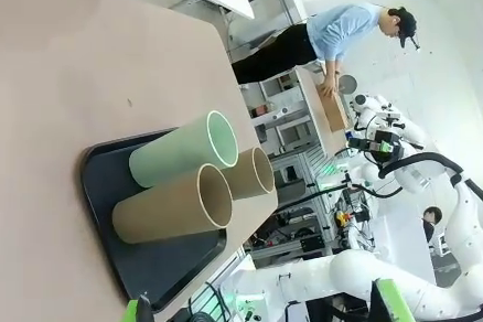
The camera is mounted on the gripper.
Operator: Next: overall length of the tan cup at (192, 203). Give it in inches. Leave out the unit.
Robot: 6.8
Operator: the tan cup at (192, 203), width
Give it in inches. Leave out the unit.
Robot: 2.8
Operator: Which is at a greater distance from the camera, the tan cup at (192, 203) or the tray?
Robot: tray
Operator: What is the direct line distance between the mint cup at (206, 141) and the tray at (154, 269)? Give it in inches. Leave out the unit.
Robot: 8.7
